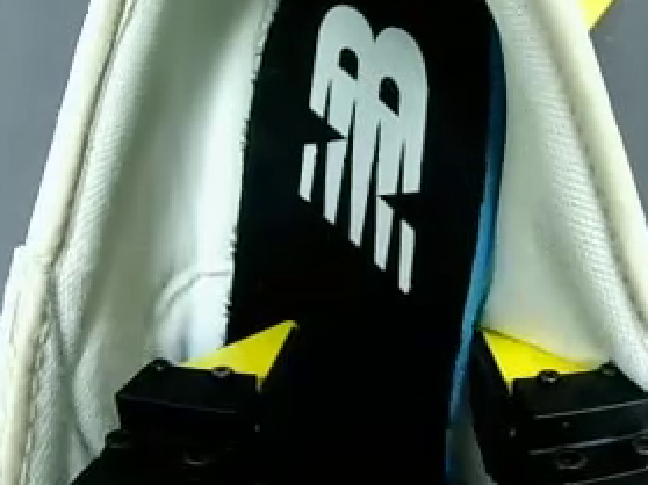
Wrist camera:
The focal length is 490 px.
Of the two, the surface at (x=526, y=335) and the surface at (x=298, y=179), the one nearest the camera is the surface at (x=526, y=335).
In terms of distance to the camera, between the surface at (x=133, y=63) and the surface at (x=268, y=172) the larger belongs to the surface at (x=268, y=172).
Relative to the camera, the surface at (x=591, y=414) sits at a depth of three inches.
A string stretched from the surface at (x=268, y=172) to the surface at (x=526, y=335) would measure three inches.
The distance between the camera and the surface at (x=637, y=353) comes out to three inches.
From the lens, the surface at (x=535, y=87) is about three inches away.
